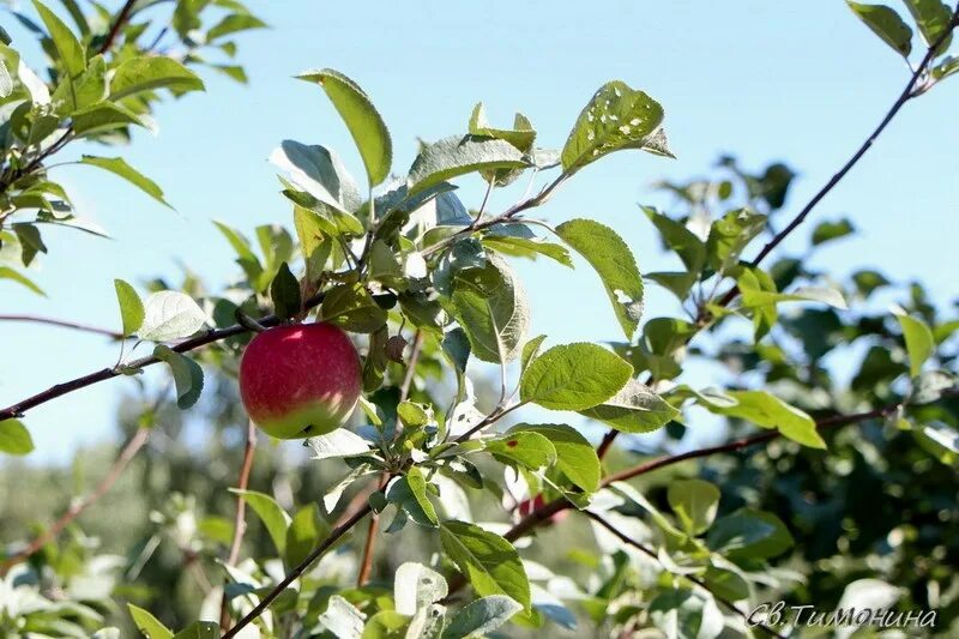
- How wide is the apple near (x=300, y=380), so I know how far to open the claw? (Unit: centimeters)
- Around 6.9 centimeters across.
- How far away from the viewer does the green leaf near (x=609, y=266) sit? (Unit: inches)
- 36.4 inches.
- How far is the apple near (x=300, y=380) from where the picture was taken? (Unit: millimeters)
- I'd estimate 903 millimeters.
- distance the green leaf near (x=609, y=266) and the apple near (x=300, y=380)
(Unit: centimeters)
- Straight line: 18.6 centimeters.
